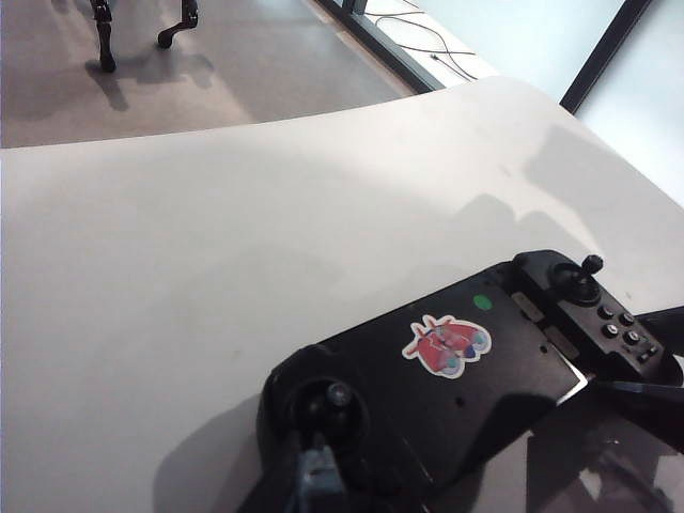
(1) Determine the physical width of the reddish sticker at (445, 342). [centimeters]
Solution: It measures about 3.5 cm.
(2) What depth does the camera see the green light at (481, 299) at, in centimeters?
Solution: Depth: 26.8 cm.
